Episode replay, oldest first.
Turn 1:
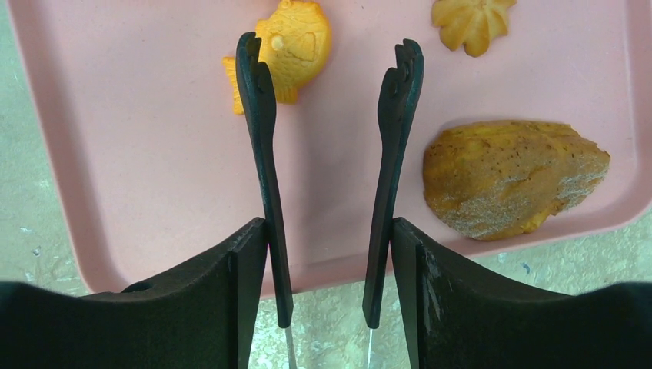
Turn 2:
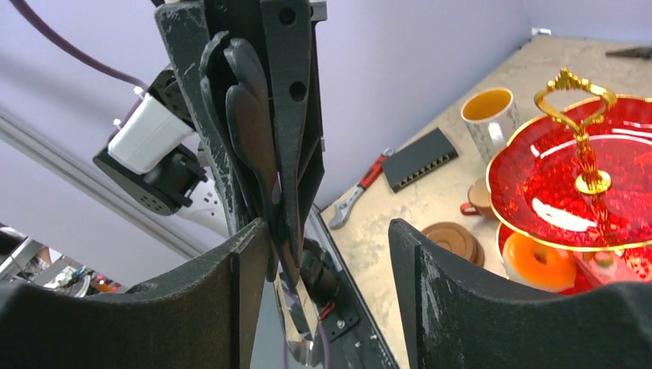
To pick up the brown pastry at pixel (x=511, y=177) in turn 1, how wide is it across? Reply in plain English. roughly 58 mm
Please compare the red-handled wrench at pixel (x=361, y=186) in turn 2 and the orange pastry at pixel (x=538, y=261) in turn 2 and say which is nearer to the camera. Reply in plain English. The orange pastry, by the look of it.
